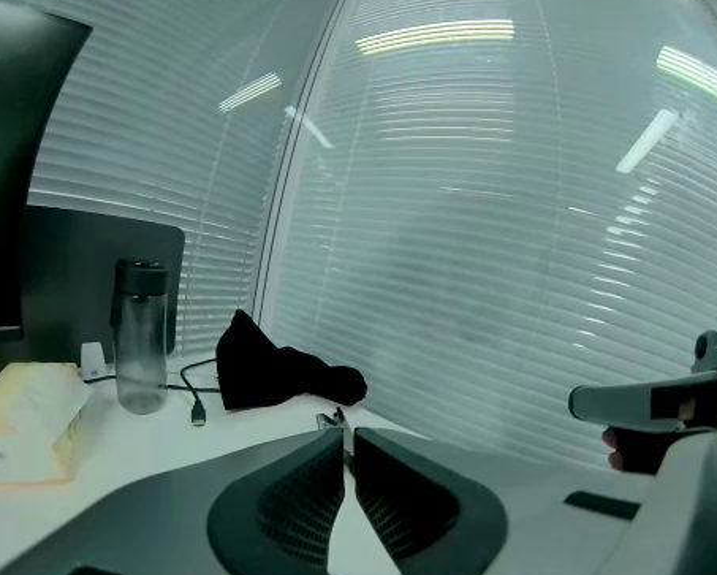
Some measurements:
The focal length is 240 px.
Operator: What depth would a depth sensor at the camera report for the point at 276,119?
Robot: 54.5cm.
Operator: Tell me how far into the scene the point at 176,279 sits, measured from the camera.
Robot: 35.2cm.
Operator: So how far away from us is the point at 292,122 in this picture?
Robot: 57.4cm.
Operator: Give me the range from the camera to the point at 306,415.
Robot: 32.9cm.
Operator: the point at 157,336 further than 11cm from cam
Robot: Yep.
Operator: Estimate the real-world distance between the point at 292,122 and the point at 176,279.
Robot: 50.1cm.
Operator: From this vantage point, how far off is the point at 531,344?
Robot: 32.9cm.
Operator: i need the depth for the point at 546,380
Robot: 30.9cm.
